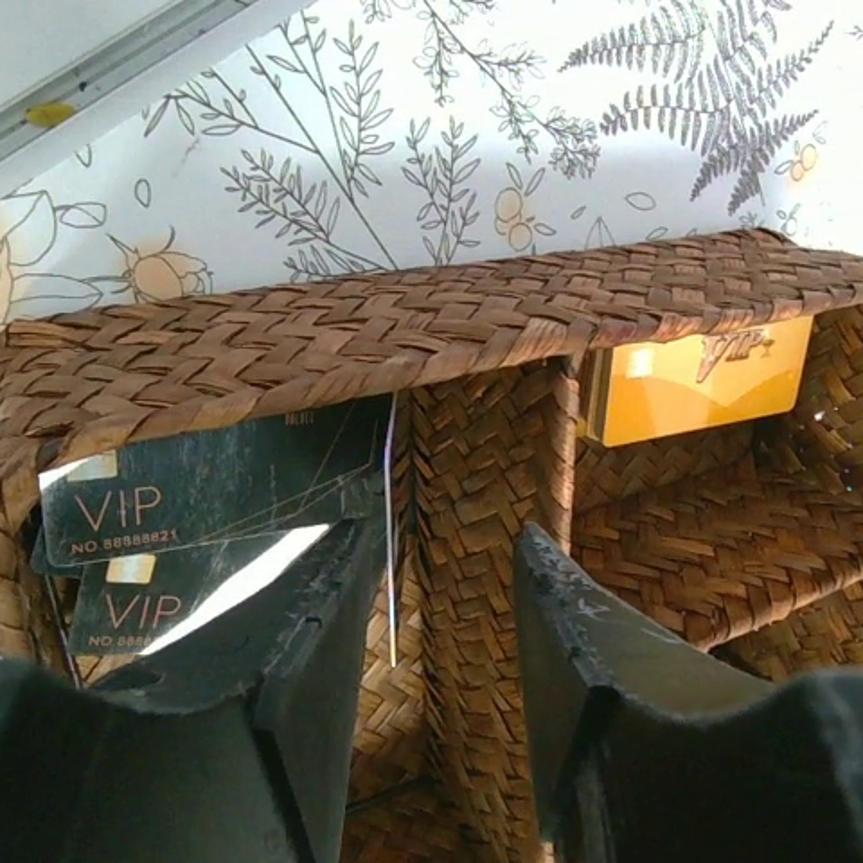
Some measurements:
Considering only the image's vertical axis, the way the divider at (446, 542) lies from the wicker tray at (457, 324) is down.
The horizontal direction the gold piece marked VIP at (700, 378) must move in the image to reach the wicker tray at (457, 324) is left.
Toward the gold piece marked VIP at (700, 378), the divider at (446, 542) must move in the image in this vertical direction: up.
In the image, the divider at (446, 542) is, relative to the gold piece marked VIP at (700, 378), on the left.
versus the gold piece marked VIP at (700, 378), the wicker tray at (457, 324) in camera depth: closer
